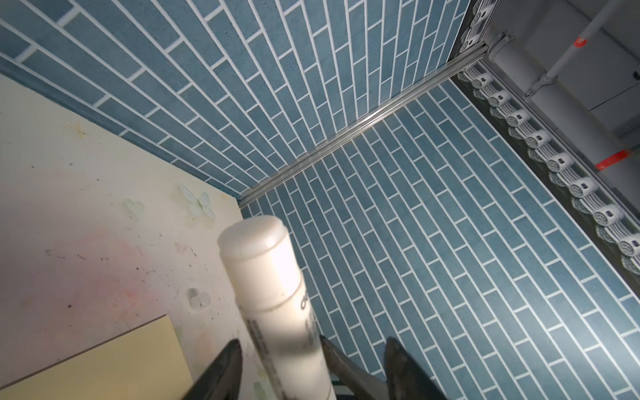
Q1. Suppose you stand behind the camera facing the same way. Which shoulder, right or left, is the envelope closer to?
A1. left

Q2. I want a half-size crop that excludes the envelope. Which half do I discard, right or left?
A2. left

